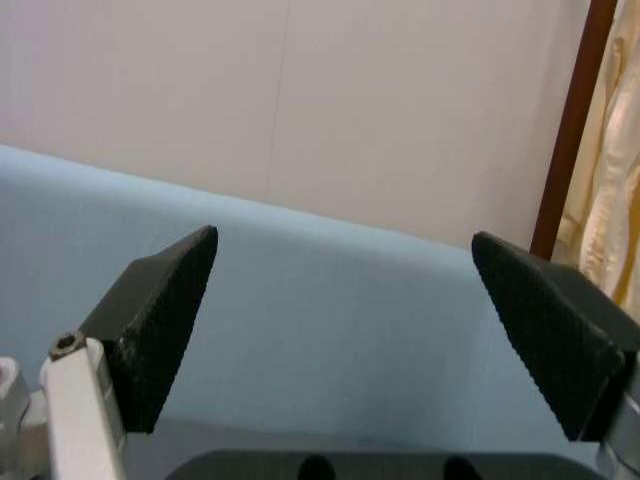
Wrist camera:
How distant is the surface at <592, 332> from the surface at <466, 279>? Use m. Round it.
0.36 metres.
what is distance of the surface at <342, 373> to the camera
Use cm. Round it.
42 centimetres.
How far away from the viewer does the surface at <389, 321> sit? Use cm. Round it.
41 centimetres.
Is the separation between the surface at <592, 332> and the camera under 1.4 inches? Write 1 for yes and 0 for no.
0
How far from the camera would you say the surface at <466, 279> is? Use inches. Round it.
16 inches.
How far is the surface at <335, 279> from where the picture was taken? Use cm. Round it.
40 centimetres.
